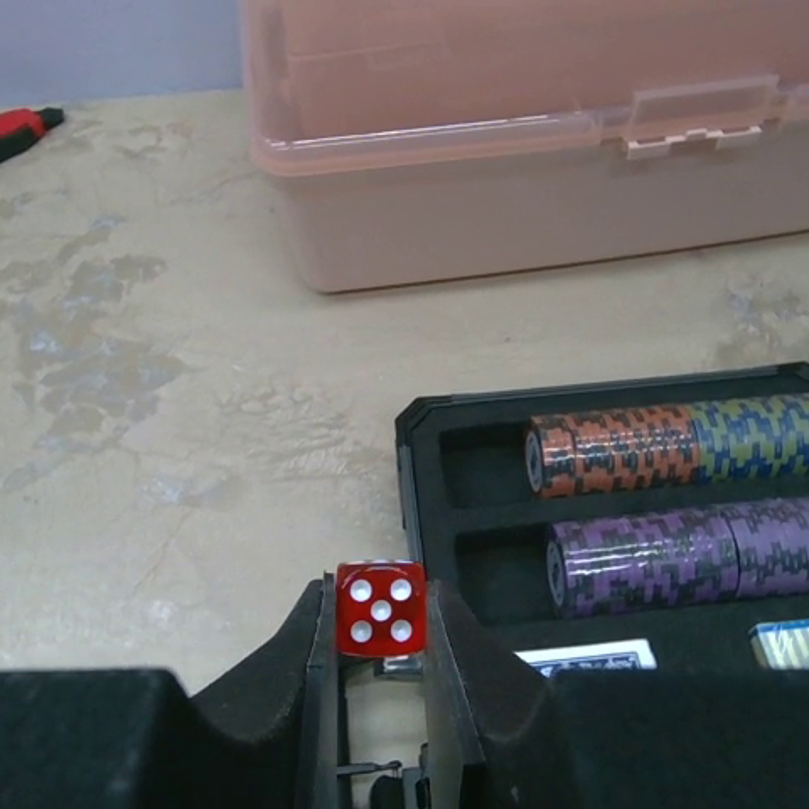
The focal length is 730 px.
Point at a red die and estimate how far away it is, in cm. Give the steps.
Position in the image: (380, 585)
Opposite edges: (380, 562), (380, 656)
Span in the image = 656 - 562 = 94 px
Physical span ≈ 1.7 cm
Depth = focal length · physical span / span in the image = 730 · 1.7 / 94 = 13.2 cm
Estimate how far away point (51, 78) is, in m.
0.547
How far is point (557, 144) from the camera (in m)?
0.347
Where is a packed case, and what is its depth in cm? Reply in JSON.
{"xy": [499, 135], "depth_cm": 34.2}
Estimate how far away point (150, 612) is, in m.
0.345
